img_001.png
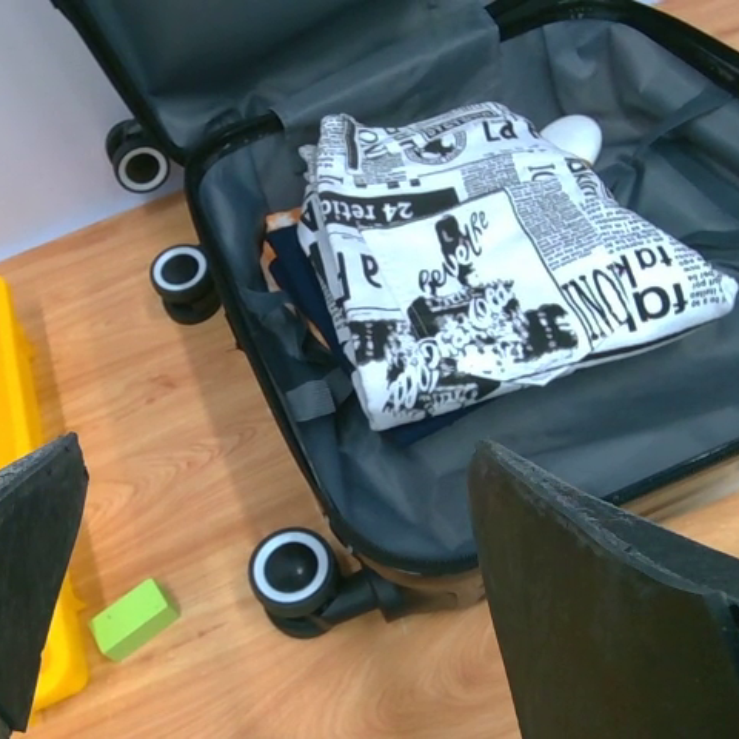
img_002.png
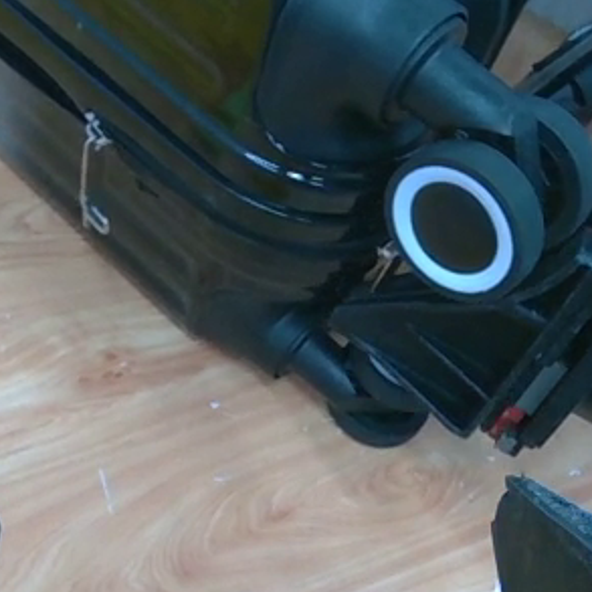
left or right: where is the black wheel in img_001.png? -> left
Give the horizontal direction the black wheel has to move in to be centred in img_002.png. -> left
